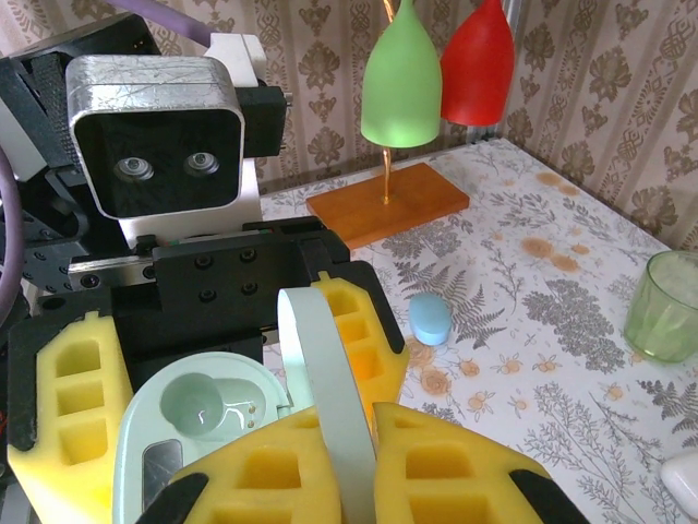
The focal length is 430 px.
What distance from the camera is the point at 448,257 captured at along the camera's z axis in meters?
0.557

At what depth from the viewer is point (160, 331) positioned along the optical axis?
155 millimetres

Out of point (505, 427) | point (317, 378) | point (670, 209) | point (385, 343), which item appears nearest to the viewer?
point (317, 378)

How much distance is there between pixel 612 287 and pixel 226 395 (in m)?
0.525

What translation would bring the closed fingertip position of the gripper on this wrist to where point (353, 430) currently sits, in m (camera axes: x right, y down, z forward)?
(-0.001, -0.006, -0.020)

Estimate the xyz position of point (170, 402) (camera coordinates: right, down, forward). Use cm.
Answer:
(-4.4, 3.4, 10.4)

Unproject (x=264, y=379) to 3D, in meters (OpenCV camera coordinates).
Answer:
(-0.023, 0.030, 0.110)

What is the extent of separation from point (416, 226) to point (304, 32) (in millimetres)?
333

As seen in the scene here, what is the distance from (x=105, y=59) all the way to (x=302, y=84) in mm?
611

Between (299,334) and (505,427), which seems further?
(505,427)

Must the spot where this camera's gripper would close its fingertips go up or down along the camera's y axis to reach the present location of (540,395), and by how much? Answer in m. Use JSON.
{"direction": "down", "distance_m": 0.093}

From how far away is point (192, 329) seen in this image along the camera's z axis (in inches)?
6.43

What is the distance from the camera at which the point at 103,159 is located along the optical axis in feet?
0.353

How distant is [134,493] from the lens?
88mm

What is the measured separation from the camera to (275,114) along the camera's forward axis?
132 mm

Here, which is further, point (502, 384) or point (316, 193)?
point (316, 193)

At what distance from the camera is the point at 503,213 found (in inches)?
24.46

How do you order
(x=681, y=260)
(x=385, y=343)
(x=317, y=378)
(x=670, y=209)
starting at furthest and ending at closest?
(x=670, y=209), (x=681, y=260), (x=385, y=343), (x=317, y=378)

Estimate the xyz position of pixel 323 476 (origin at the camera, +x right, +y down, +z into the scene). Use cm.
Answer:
(-0.4, 3.2, 6.2)

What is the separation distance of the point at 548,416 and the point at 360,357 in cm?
32.9

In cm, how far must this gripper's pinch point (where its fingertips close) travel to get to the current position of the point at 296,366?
2.0

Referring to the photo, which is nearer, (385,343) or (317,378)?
(317,378)

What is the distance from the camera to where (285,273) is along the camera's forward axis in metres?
0.168

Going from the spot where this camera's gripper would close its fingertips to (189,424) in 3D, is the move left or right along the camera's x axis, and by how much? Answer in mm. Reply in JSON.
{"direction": "left", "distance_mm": 41}

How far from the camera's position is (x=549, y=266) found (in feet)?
1.757

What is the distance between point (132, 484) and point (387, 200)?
0.563m

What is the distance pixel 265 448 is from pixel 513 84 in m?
0.837
